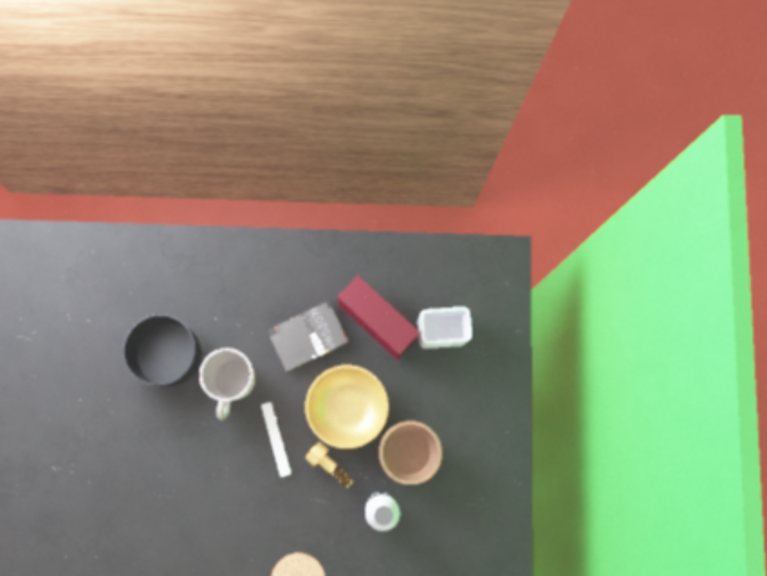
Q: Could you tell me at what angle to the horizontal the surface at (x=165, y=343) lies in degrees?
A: Approx. 0°
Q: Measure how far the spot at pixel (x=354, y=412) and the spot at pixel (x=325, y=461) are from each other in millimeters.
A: Approx. 98 mm
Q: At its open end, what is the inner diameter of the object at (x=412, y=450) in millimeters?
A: Approx. 92 mm
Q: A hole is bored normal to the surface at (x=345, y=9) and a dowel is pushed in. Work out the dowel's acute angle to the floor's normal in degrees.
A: Approx. 90°
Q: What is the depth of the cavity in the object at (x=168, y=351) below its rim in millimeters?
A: Approx. 63 mm
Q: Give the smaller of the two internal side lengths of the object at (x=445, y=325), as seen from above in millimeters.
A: Approx. 50 mm
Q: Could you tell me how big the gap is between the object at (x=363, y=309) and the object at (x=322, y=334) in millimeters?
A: Approx. 13 mm
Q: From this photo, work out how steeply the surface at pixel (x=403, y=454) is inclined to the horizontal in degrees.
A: Approx. 0°
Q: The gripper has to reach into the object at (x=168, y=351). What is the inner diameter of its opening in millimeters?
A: Approx. 116 mm
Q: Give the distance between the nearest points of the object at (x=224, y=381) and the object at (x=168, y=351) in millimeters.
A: Approx. 23 mm
